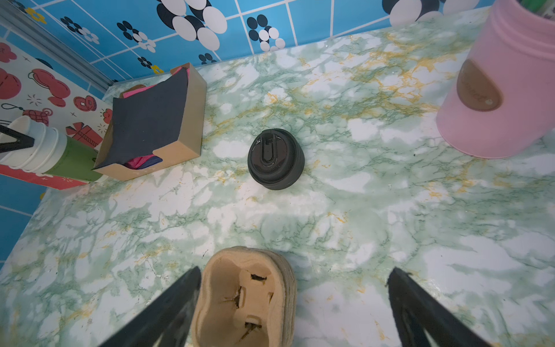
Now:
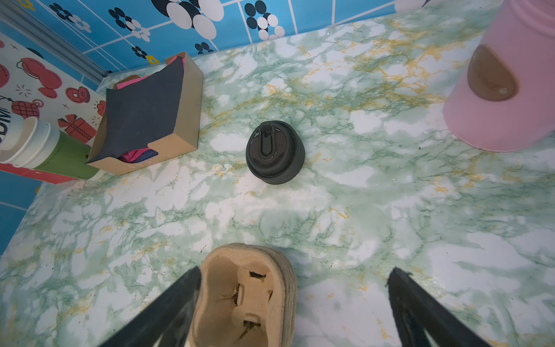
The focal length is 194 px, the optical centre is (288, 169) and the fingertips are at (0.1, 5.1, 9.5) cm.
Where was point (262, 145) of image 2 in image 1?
[263, 152]
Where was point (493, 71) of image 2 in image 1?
[479, 83]
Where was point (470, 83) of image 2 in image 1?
[459, 94]
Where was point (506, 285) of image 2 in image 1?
[498, 287]
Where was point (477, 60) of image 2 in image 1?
[464, 73]
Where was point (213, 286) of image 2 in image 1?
[216, 288]
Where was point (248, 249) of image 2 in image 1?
[250, 251]
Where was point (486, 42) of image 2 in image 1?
[472, 57]
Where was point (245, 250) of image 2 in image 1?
[247, 253]
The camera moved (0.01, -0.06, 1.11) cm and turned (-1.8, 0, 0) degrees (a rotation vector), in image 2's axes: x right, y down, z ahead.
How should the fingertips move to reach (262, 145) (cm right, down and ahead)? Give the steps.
In image 1: (263, 152)
Lens distortion: small
Without the rotation = (263, 152) rotated by (1.8, 0, 0) degrees = (263, 146)
Parallax in x = 263 - 262 = 1 px, too small to triangulate
Depth by eye ≈ 28.7 cm
Right of the camera ≈ -3.8 cm
Down from the camera ≈ -3.4 cm
Offset = (right, down, depth) - fingertips = (-3.8, -3.4, 28.7) - (0.1, 5.1, 9.5) = (-3.9, -8.5, 19.2) cm
Between the fingers? no
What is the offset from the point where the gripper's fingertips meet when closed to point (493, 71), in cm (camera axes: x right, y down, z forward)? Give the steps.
In image 1: (479, 83)
Lens distortion: small, but non-square pixels can throw off triangulation
Depth by eye ≈ 18.1 cm
Right of the camera ≈ 19.2 cm
Down from the camera ≈ -8.6 cm
Offset = (right, down, depth) - fingertips = (19.2, -8.6, 18.1) - (0.1, 5.1, 9.5) = (19.1, -13.7, 8.6) cm
Between the fingers? no
